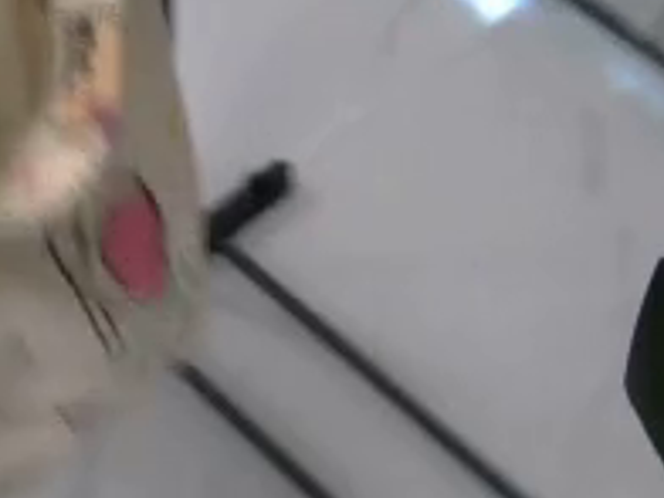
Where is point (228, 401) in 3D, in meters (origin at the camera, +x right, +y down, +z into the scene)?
(-0.114, 0.165, 1.175)

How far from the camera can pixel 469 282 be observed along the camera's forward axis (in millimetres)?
1307

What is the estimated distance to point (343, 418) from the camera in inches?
46.67

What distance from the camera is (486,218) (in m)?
1.36

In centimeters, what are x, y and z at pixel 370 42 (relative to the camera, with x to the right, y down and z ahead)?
(4.3, -27.2, 150.4)

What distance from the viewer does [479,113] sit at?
145.3 centimetres

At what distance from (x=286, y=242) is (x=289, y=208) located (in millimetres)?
50

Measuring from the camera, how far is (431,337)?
4.130ft

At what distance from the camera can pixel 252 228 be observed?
130.9 centimetres

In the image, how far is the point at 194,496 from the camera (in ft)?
3.65

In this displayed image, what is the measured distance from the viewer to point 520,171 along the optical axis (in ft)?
4.62

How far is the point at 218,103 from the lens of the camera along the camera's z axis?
1413mm

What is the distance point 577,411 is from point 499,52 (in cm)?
52.2

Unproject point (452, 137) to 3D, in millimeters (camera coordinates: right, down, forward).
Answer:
(142, -137, 1427)
